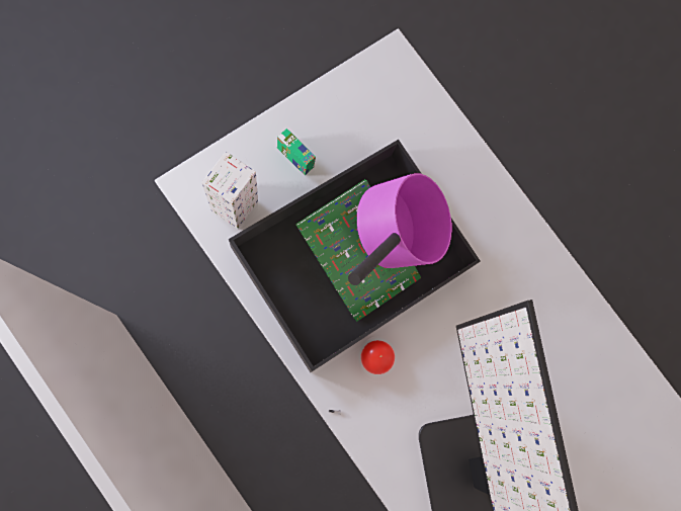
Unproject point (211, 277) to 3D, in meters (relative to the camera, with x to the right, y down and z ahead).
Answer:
(-0.431, 0.074, 2.217)

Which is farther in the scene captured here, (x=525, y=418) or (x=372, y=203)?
(x=372, y=203)

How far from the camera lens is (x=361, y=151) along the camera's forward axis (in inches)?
55.56

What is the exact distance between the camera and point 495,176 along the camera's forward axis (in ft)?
4.694

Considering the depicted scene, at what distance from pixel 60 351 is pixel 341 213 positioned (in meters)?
0.575

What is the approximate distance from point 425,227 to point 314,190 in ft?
0.768

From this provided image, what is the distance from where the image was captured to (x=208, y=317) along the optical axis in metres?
2.190

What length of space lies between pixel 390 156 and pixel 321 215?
25.1cm

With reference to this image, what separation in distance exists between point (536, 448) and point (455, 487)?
0.416 meters

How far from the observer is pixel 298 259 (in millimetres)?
1347

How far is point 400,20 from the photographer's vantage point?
2480 mm

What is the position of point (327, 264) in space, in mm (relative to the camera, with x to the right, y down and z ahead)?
(-26, 18, 1280)

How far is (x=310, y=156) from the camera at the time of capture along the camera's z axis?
1326mm

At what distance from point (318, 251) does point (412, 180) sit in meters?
0.226

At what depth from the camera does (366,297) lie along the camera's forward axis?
131.8cm

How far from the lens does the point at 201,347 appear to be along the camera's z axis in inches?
85.37

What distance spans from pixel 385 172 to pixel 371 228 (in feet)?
0.791

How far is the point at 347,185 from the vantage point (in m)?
1.390

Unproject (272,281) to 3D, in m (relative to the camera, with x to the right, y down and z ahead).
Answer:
(-0.137, 0.053, 1.333)
